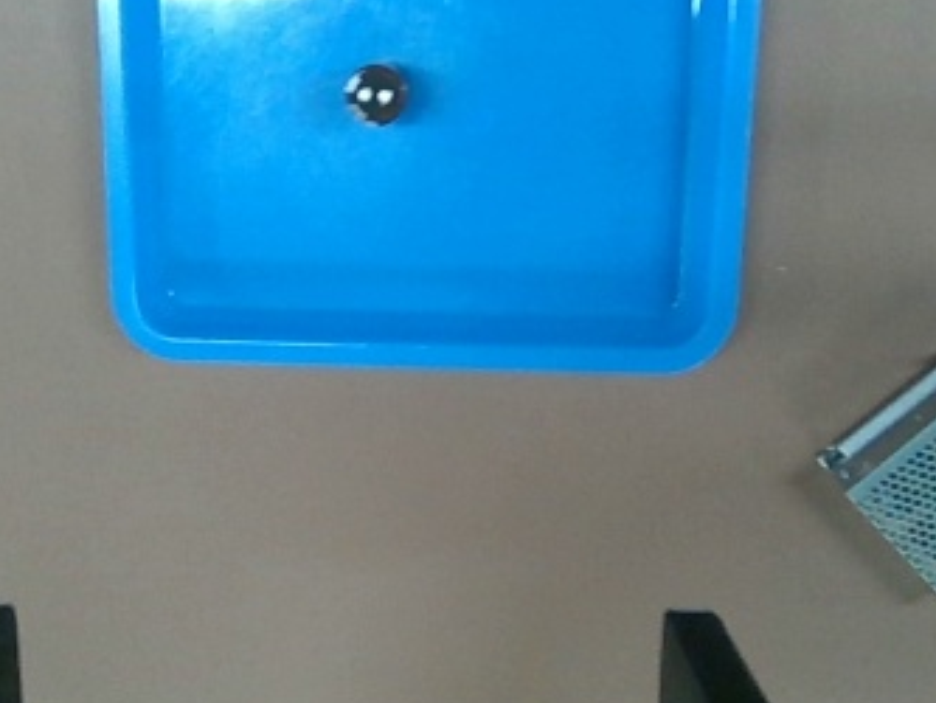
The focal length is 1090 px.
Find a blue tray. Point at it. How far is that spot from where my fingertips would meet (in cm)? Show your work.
Where the fingertips would meet: at (339, 671), depth ≈ 16.4 cm
Blue tray: at (552, 9), depth ≈ 57.4 cm
Forward = object depth - fingertip depth = 57.4 - 16.4 = 41.0 cm
Right of the fingertips ≈ 8.6 cm
Down from the fingertips ≈ -19.4 cm
Straight-line distance = √(forward² + right² + down²) = √(41.0² + 8.6² + (-19.4)²) = 46.2 cm
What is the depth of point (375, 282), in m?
0.610
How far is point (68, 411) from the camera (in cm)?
63.4
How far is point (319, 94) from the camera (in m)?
0.588
